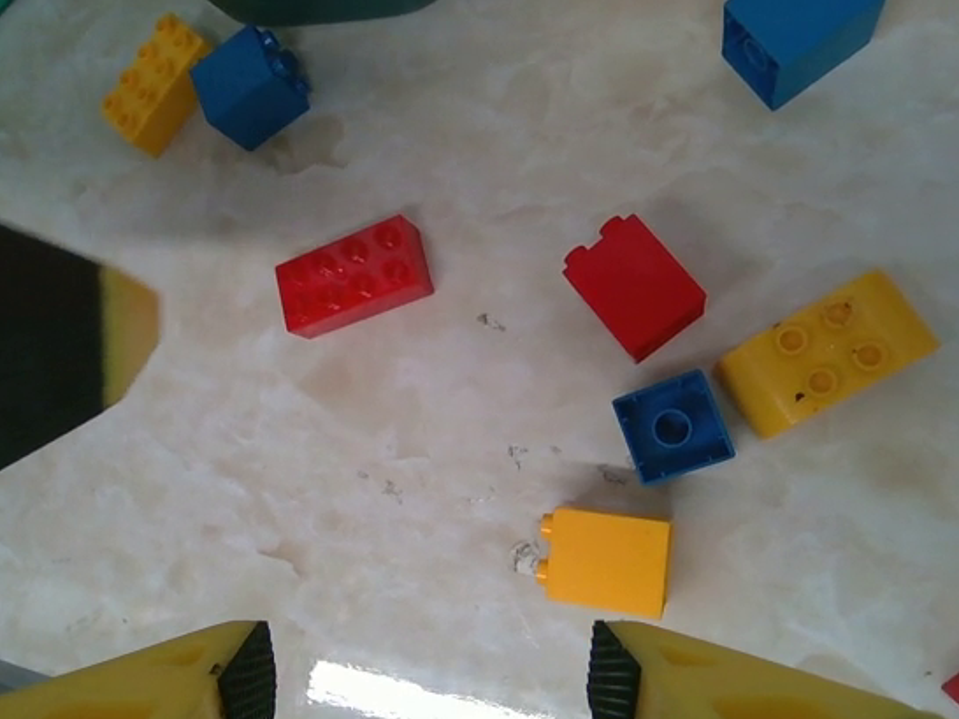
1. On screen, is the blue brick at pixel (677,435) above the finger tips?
yes
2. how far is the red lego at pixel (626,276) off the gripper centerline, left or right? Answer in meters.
right by 0.067 meters
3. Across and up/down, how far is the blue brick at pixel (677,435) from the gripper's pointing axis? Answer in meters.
right by 0.085 meters / down by 0.043 meters
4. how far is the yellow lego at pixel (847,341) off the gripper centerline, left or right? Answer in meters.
right by 0.134 meters
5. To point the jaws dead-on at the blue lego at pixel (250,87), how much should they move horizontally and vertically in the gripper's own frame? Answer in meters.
left by 0.079 meters / up by 0.062 meters
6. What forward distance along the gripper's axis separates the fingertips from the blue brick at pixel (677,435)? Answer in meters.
around 0.138 meters
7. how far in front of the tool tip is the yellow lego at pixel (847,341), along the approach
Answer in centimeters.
around 13.6 centimeters
